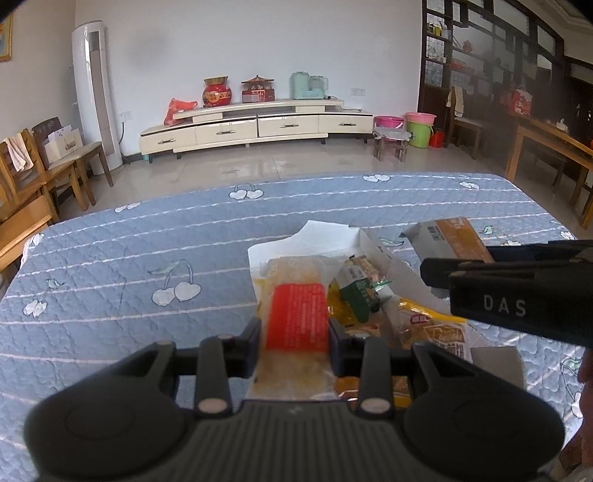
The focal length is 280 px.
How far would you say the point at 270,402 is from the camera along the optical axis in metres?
0.062

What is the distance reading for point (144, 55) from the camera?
1.669 metres

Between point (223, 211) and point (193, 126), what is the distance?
6.843 feet

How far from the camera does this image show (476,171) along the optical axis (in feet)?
6.760

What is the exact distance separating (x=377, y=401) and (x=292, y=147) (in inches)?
98.95

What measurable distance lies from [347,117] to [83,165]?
224.4cm

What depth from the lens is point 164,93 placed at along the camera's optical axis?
6.481ft

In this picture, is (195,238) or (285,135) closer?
(195,238)

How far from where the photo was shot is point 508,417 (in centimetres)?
4.5

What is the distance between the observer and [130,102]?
1.927 metres

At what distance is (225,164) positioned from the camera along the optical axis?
6.772 ft

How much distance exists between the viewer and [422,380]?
72 millimetres

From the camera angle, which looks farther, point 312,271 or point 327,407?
point 312,271

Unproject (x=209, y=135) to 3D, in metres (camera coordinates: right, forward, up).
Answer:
(-0.731, 2.163, 1.104)

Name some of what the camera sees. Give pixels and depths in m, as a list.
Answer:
- green packet (361, 293): 0.238 m
- blue quilted cloth (130, 260): 0.364 m
- red label (297, 319): 0.135 m

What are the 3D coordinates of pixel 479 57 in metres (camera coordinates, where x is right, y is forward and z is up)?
(2.205, 2.058, 2.450)

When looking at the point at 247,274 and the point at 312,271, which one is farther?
the point at 247,274

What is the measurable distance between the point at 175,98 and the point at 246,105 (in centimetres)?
69.3
